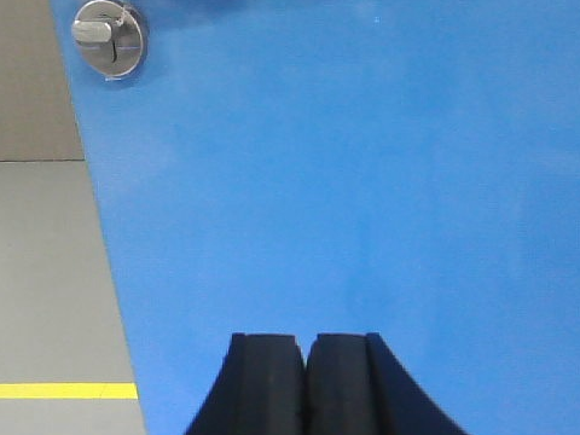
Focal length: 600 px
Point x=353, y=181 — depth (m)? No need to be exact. About 0.45 m
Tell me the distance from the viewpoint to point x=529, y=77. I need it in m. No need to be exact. About 0.40 m
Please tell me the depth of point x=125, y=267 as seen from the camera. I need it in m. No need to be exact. About 0.52 m
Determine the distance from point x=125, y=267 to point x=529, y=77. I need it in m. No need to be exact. About 0.36 m
